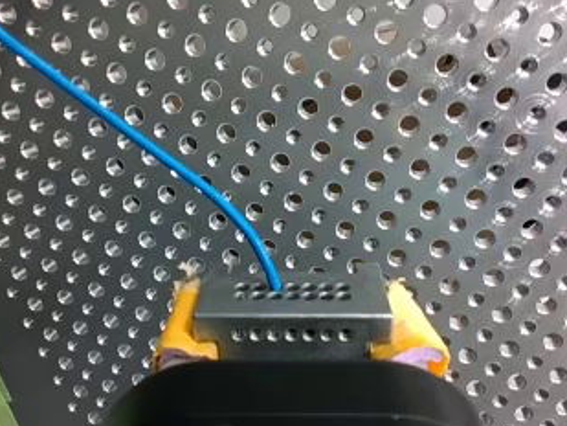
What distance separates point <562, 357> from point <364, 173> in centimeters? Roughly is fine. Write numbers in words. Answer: Thirteen centimetres.
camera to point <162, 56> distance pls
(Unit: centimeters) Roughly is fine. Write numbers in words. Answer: Twenty-five centimetres.
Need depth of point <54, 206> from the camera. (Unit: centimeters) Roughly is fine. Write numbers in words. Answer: Twenty-nine centimetres.
